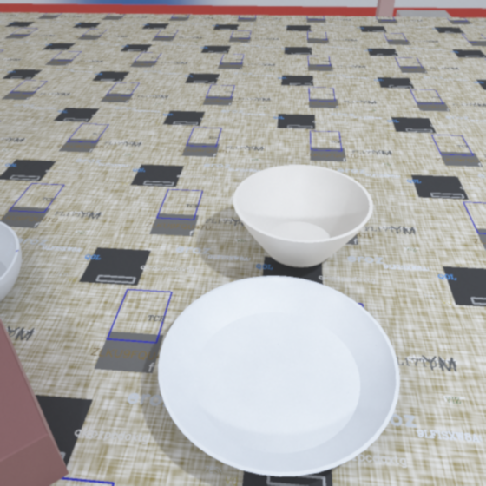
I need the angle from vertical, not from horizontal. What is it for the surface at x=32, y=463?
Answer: 0 degrees
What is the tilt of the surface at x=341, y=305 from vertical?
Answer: 45 degrees
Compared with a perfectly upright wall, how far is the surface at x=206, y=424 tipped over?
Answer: 52 degrees
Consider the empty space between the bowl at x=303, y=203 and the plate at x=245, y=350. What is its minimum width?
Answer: 1.9 centimetres
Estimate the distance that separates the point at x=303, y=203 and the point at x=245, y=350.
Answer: 16.7 centimetres
